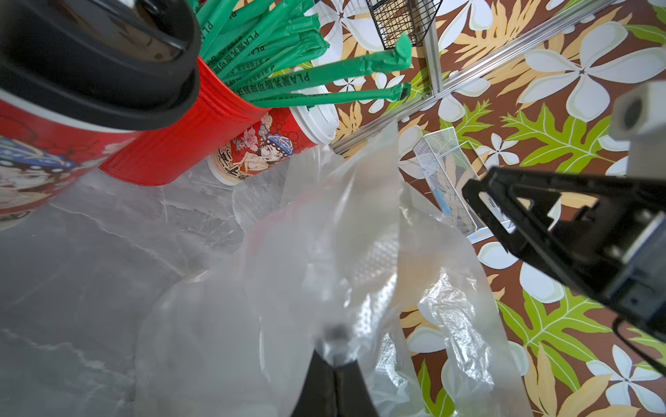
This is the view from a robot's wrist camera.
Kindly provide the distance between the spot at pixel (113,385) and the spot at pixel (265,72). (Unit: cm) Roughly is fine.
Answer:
27cm.
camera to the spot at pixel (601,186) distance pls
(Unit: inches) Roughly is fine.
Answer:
5in.
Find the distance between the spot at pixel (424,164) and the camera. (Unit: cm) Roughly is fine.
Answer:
67cm.
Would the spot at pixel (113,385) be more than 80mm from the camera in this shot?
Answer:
Yep.
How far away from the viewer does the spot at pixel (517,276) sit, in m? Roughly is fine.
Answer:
0.57m.
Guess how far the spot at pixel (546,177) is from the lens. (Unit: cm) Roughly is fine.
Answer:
14cm.
